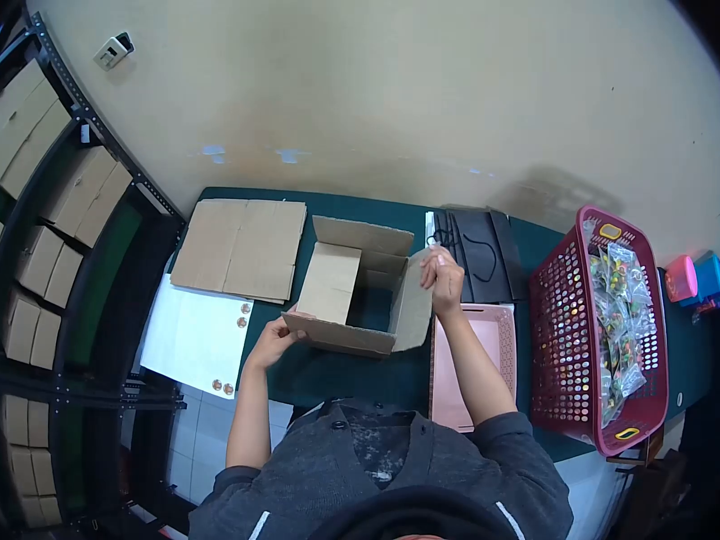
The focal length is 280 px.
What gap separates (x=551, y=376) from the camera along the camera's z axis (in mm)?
511

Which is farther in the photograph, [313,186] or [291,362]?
[313,186]

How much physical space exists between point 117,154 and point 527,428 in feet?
4.38

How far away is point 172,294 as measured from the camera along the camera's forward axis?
0.71 metres

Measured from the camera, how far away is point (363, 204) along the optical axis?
33.73 inches

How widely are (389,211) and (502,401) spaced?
646 millimetres

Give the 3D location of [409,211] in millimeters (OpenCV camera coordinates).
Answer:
(157, -185, 858)

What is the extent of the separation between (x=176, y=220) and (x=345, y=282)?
1.09m

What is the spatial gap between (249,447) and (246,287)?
0.45 metres

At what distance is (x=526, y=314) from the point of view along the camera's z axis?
716 mm

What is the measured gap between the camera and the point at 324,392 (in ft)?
2.00

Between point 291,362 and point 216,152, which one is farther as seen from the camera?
point 216,152

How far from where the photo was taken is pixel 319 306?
525mm

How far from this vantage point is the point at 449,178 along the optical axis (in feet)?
2.46

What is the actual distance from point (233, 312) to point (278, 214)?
0.32m

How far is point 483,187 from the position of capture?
0.75m

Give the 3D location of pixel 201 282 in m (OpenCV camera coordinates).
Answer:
(-0.470, 0.037, 0.725)

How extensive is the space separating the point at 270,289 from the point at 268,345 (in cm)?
27.8

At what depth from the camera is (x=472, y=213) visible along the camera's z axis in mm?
808

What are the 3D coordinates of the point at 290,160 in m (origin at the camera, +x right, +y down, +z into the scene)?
(-0.199, -0.323, 0.745)
